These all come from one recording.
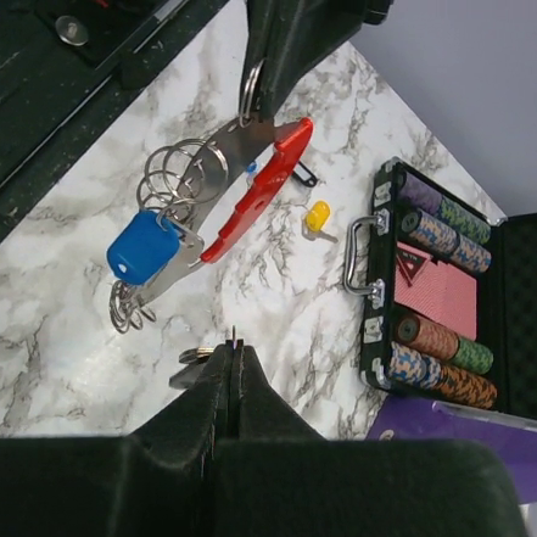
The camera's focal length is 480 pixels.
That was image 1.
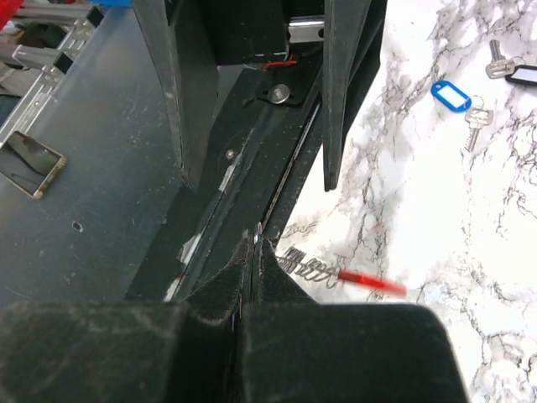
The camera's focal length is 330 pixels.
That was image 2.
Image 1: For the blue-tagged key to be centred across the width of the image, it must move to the right.
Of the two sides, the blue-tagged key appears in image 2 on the right.
